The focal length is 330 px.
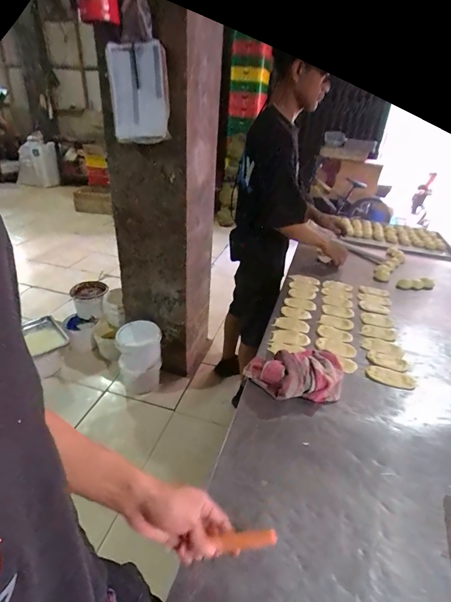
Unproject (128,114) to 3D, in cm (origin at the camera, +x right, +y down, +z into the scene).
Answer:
(-39.4, -75.8, 133.2)

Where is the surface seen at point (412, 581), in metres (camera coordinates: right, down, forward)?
(0.254, 0.380, 0.445)

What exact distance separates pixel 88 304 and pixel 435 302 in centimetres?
191.0

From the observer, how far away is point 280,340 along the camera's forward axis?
878 mm

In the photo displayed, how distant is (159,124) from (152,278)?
0.710m

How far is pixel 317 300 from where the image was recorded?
1.099m

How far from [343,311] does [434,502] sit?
1.896 ft

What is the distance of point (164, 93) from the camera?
1253 mm

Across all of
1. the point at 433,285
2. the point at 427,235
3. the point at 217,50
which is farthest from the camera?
the point at 427,235

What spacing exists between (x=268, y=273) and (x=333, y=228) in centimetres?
36.1

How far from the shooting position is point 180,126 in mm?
1315

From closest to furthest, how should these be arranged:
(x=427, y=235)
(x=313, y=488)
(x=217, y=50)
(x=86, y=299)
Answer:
(x=313, y=488)
(x=217, y=50)
(x=427, y=235)
(x=86, y=299)

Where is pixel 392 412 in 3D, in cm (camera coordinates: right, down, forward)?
(35.3, 23.5, 69.3)

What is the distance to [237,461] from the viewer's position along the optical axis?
57.8 cm

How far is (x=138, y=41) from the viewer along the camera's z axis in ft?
3.948

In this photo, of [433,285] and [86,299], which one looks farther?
[86,299]

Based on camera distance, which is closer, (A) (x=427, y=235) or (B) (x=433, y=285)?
(B) (x=433, y=285)

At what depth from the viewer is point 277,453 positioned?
595 millimetres

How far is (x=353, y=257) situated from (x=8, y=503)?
143.6cm

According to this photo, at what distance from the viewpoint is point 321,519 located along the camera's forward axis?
502 mm

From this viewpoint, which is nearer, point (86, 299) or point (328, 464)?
point (328, 464)

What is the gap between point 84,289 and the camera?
219.6cm

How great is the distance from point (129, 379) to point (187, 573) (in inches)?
60.56
